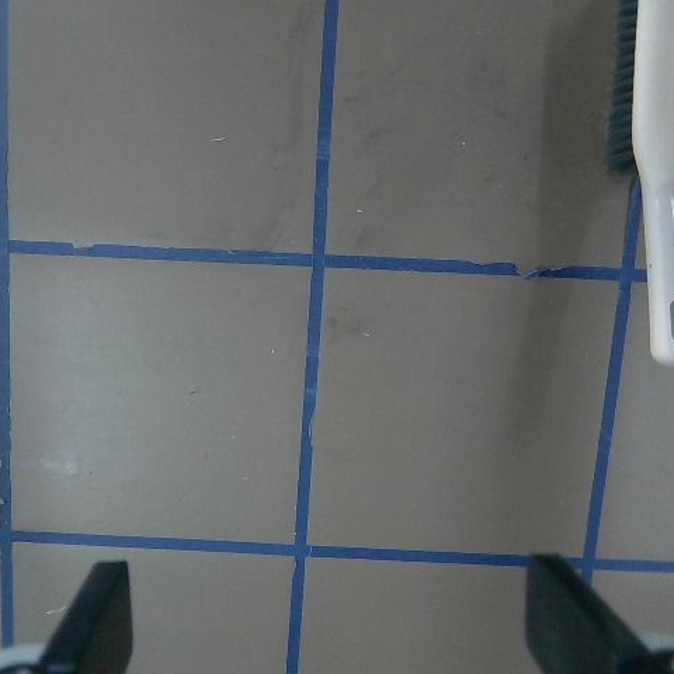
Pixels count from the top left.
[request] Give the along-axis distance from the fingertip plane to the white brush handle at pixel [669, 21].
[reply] Roughly 29 centimeters.
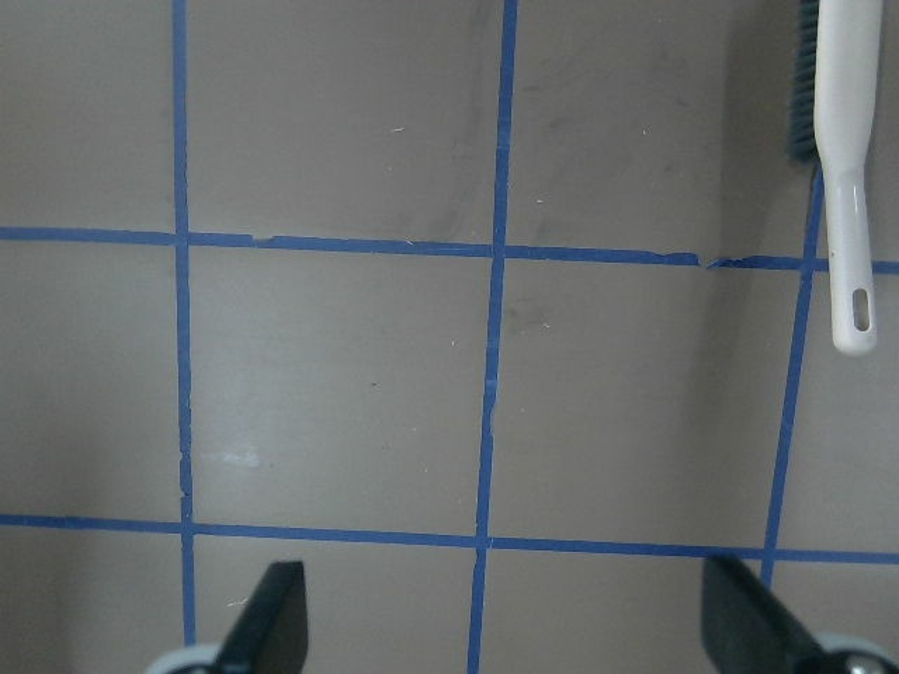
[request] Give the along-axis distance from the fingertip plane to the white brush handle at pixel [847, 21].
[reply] Roughly 29 centimeters.
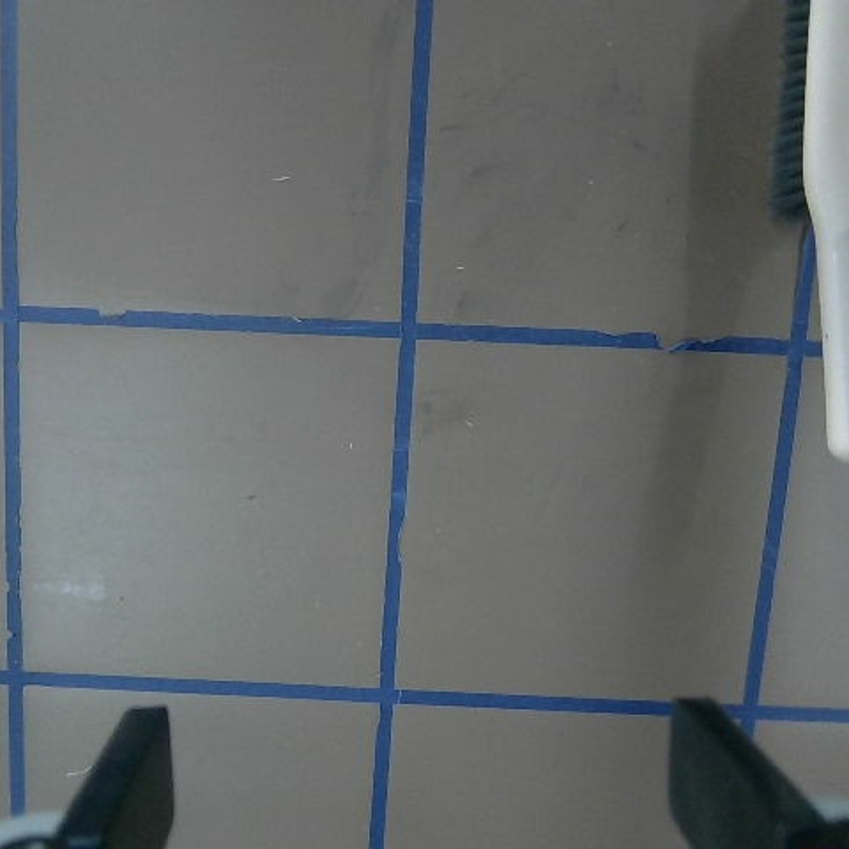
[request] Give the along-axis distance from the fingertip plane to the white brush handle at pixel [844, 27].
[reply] Roughly 29 centimeters.
